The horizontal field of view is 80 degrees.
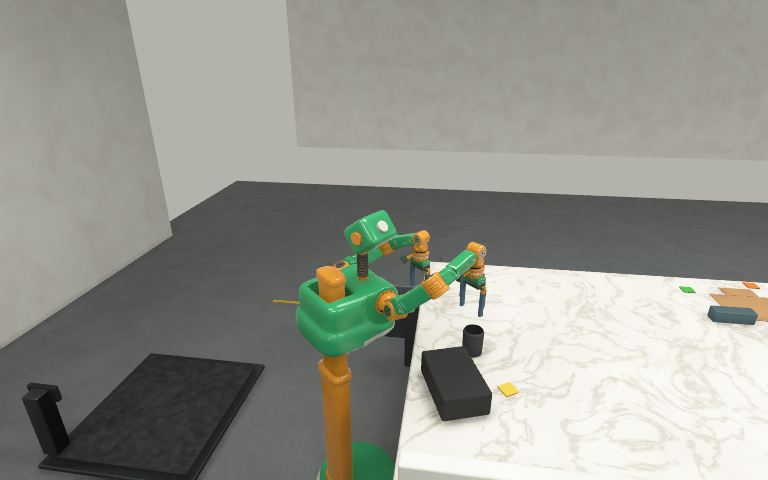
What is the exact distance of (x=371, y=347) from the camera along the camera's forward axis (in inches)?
129.74

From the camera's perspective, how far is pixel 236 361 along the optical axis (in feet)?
10.342

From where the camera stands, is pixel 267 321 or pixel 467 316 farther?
pixel 267 321

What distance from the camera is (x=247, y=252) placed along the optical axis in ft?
15.804

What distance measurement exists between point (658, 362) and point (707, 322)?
48.8 centimetres

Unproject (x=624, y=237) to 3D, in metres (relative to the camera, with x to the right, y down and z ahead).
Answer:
(2.735, -0.028, 5.172)

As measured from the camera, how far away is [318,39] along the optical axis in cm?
893.6

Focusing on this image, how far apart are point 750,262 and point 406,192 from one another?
4.450 metres

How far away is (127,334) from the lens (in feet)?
11.320

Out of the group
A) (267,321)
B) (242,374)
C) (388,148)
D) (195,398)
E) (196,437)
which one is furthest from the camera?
(388,148)

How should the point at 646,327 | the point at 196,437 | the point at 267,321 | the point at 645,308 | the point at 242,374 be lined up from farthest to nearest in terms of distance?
the point at 267,321 > the point at 242,374 > the point at 196,437 > the point at 645,308 > the point at 646,327

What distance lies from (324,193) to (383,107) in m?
3.336

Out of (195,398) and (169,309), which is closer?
(195,398)

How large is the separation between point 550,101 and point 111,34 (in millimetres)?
7346

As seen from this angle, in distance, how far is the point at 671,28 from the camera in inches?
314.20

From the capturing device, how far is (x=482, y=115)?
29.610ft

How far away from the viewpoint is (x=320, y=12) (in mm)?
8740

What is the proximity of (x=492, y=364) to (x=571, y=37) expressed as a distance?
821.4 cm

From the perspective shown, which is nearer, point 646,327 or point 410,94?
point 646,327

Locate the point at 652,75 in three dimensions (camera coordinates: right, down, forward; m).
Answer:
(4.905, -3.005, 8.306)

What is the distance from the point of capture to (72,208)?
384.1 cm

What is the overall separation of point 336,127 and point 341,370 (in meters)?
8.366

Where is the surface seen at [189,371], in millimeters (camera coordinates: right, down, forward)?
(-1276, 863, 2983)
